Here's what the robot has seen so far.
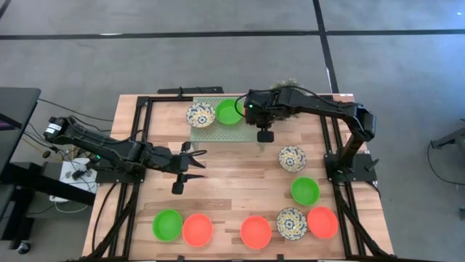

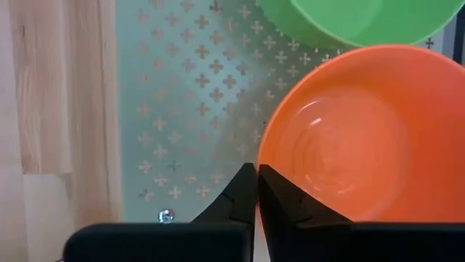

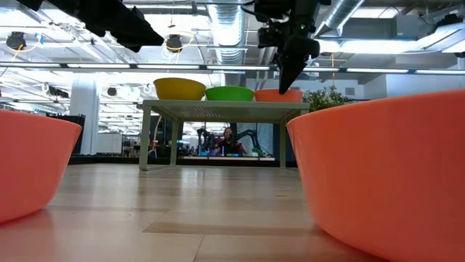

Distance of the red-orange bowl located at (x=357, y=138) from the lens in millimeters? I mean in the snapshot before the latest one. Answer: 133
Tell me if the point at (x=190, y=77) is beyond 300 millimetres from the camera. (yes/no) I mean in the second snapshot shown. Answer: No.
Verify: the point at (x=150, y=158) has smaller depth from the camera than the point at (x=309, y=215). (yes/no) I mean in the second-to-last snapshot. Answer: No.
